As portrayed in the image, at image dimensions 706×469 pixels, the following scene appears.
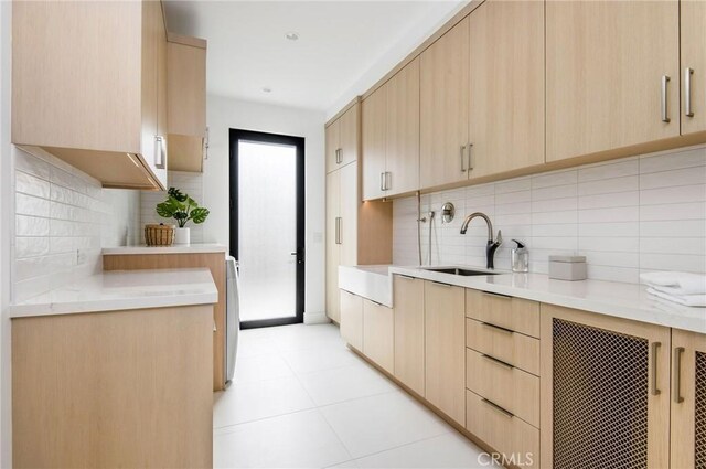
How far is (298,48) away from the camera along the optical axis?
3.05m

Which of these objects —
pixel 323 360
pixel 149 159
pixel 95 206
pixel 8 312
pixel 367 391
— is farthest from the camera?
pixel 323 360

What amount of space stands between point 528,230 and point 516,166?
1.63 feet

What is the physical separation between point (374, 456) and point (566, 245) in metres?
1.53

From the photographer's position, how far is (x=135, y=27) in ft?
4.05

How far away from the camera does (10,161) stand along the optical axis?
1.10 metres

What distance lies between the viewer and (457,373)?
6.45ft

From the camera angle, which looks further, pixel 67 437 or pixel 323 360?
pixel 323 360

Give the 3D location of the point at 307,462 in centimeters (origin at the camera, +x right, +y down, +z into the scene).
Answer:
(-22, 112, 175)

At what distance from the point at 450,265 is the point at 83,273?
7.72ft

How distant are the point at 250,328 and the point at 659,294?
3855 millimetres

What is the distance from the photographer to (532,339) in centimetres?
152

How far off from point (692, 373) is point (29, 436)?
195 centimetres

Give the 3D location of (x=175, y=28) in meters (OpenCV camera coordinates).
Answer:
(-1.38, -1.60, 2.77)

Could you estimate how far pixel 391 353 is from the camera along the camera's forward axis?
8.74 feet

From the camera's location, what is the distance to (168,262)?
236 centimetres

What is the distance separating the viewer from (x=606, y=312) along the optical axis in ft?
4.01

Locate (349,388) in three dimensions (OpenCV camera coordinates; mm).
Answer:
(-28, 1122, 2584)

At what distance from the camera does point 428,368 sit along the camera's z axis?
222 centimetres

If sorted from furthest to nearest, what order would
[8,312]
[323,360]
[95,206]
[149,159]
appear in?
[323,360] → [95,206] → [149,159] → [8,312]

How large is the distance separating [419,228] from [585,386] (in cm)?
202

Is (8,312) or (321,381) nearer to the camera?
(8,312)

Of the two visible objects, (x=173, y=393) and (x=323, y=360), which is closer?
(x=173, y=393)
